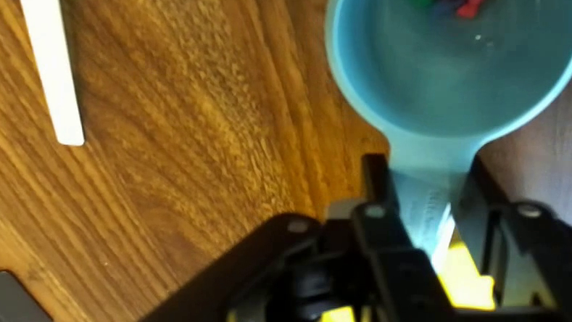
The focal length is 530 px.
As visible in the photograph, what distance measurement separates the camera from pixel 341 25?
0.135 metres

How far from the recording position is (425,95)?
0.514ft

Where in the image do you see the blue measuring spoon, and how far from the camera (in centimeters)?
[449, 89], 15.6 centimeters

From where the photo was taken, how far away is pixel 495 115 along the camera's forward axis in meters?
0.143

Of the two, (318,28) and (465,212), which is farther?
(318,28)

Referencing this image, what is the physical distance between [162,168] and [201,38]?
7.2cm

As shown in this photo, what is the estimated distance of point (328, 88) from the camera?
0.738 feet

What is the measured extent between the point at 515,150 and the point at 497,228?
0.136 metres

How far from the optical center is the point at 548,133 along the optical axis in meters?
0.241

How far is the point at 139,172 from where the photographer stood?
256 millimetres

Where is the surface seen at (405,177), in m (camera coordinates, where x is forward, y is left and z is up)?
(0.154, -0.035, -0.005)

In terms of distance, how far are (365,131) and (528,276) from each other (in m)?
0.143

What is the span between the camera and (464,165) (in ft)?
0.496

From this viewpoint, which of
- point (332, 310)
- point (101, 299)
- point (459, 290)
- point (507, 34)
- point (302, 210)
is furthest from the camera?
point (101, 299)

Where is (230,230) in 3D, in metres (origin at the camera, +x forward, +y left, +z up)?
(0.282, 0.028, -0.036)

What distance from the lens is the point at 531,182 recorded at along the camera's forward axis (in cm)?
26.2

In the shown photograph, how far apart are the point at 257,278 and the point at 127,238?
0.656 feet

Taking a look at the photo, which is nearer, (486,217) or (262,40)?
(486,217)
